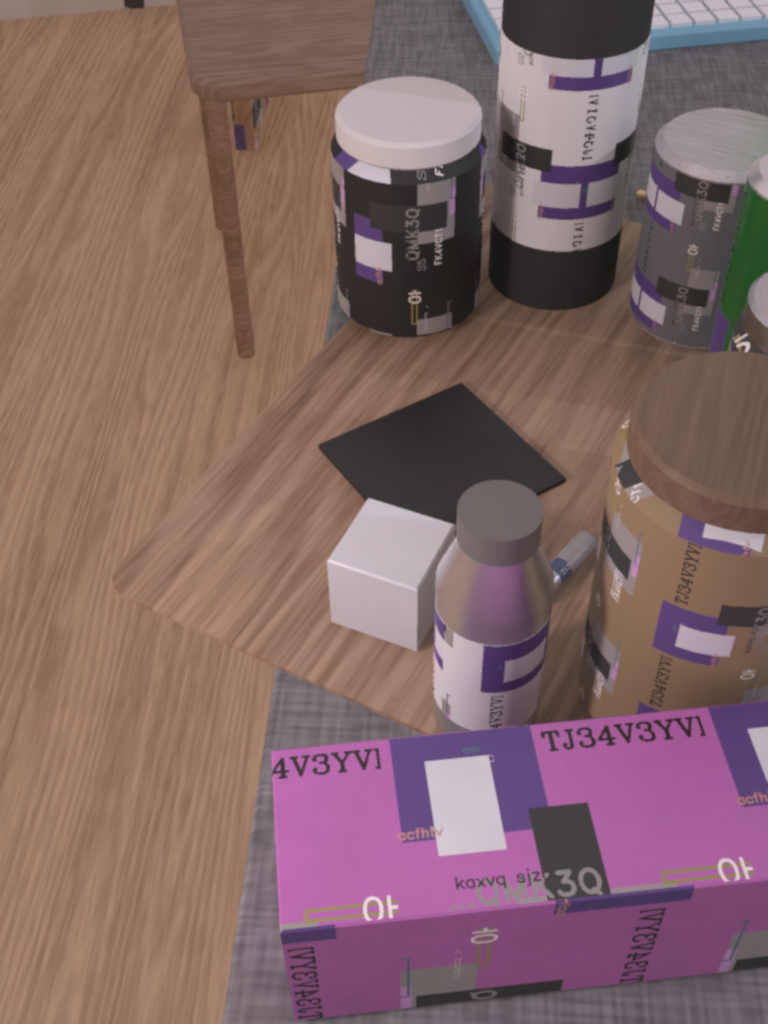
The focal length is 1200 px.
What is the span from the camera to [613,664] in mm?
456

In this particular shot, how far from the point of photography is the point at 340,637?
1.735 ft

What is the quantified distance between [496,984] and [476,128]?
409 mm

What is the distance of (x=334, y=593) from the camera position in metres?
0.52

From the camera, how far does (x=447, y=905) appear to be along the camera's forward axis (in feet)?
1.21

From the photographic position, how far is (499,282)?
27.74 inches

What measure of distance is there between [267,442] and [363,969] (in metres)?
0.30

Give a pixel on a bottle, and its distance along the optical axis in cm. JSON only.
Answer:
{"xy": [492, 611], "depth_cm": 42.5}

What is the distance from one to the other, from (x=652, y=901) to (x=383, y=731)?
0.496ft

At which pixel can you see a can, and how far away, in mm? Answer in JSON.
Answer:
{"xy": [692, 221], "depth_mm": 611}

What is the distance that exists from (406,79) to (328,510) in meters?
0.24

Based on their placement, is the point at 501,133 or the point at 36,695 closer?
the point at 501,133

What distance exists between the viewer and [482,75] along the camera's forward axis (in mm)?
910

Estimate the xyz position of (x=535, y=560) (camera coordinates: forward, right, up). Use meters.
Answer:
(0.424, 0.054, -0.017)

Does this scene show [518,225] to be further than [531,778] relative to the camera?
Yes

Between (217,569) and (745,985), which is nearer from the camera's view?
(745,985)

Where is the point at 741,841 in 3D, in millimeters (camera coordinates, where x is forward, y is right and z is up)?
(382, 114, -105)

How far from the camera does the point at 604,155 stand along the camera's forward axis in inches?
24.78

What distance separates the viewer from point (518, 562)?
41.5 centimetres
